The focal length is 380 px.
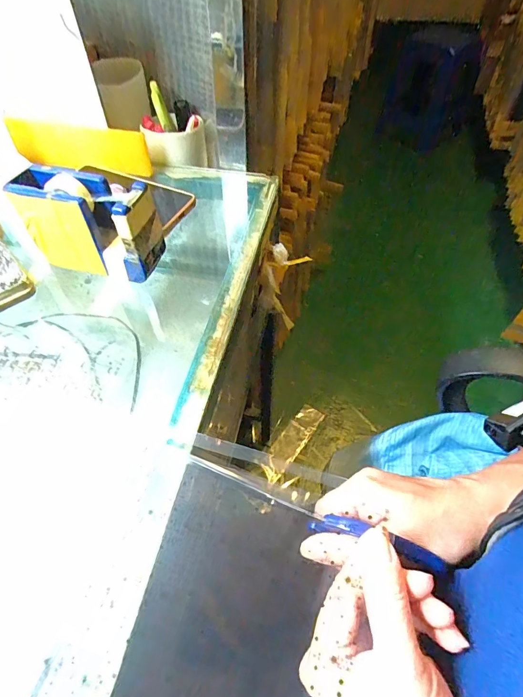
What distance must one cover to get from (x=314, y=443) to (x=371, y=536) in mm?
888

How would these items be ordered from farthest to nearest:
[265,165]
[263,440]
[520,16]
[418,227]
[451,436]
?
[520,16] > [418,227] > [263,440] > [265,165] > [451,436]

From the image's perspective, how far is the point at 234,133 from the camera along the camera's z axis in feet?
1.53

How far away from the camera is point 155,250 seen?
1.197 ft

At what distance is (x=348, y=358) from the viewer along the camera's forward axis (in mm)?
1225

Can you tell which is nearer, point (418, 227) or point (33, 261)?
point (33, 261)

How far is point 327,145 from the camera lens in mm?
1244

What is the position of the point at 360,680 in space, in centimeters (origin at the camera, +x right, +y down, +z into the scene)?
(4.8, 16.2, 18.0)

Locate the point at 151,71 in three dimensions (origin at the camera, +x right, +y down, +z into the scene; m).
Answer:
(-0.152, -0.382, 0.538)

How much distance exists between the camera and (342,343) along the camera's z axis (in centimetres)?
126.4

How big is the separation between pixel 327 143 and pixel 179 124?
0.85 m

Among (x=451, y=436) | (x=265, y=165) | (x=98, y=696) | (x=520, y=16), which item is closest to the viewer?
(x=98, y=696)

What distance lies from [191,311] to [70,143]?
10.29 inches

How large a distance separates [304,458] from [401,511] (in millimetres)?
838

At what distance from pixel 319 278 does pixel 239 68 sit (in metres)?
0.94

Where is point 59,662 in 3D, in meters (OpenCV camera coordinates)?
(-0.107, 0.167, 0.196)

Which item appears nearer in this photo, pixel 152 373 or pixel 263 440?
pixel 152 373

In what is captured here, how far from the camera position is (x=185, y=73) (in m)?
0.51

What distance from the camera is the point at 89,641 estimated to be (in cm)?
20.0

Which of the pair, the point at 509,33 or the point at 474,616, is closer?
the point at 474,616

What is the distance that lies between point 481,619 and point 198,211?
0.53 metres

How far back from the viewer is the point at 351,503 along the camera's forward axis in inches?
9.78

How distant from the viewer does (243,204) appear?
0.55m
